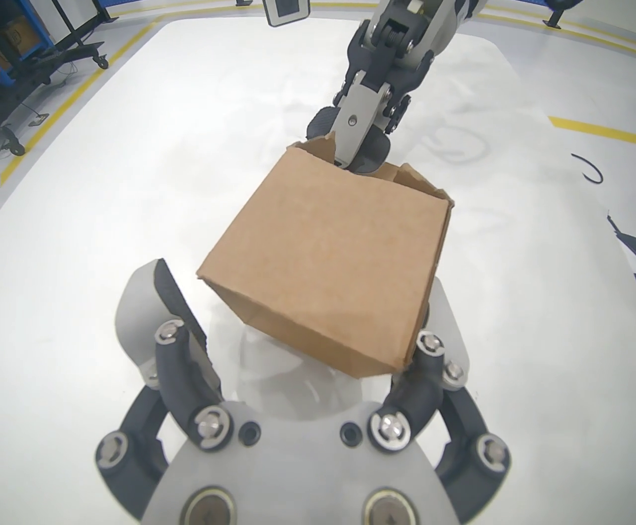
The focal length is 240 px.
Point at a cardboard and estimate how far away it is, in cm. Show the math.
Location: (328, 261)
Endpoints: (246, 203), (428, 295)
Size in pixels = sqrt((428 - 246)**2 + (295 - 203)**2) = 204 px
Physical size ~ 8.5 cm
Distance from the camera = focal length * physical size / size in pixels = 240 * 8.5 / 204 = 10.0 cm
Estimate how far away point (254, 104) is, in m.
0.28
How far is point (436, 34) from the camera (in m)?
0.12
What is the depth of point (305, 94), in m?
0.29
